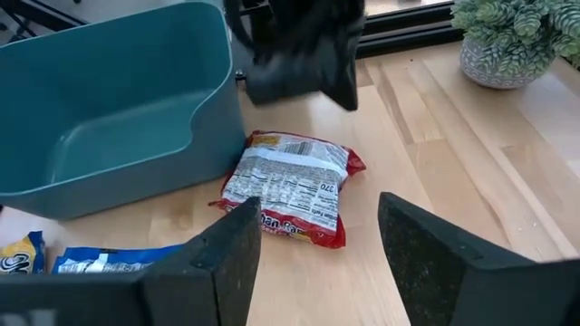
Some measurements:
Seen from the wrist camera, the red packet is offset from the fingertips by 10 millimetres left.
